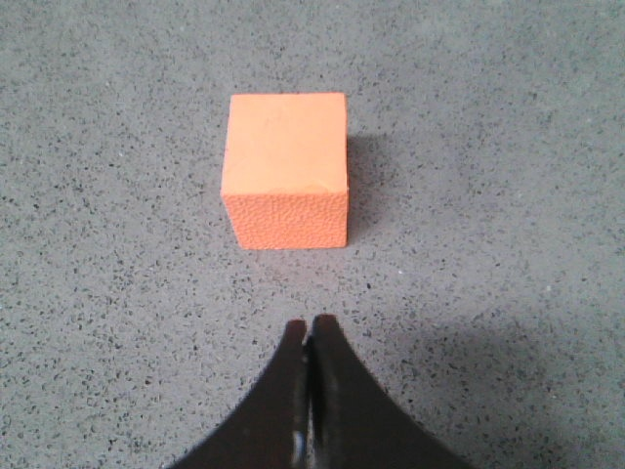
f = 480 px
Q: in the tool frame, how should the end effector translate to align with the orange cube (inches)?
left by 0.6 / up by 0.1

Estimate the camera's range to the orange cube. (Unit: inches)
9.0

